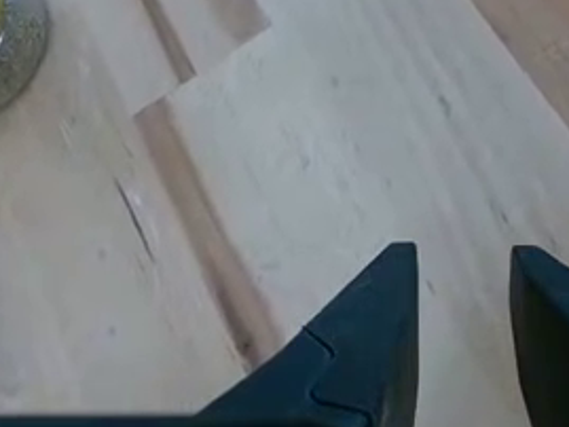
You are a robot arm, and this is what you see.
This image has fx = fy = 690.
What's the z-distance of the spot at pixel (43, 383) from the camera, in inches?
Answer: Around 6.9 inches.
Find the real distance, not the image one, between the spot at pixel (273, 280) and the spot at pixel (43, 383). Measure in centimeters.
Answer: Around 6.0 centimeters.
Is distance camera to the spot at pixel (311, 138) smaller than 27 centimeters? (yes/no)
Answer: Yes.
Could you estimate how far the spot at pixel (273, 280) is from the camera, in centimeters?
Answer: Around 15.9 centimeters.
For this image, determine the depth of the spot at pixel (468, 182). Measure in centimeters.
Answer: Around 14.7 centimeters.
